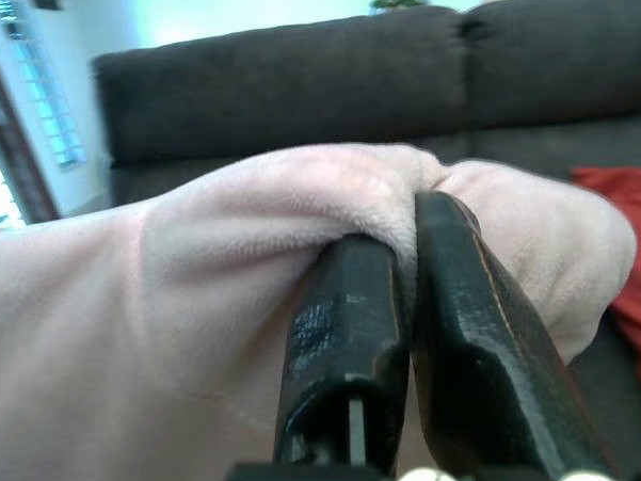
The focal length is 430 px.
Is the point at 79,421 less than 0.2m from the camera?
Yes

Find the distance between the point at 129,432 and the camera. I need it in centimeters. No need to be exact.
10

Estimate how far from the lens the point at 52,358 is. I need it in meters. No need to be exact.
0.11

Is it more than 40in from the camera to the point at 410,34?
No

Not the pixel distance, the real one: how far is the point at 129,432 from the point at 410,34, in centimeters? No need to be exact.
79

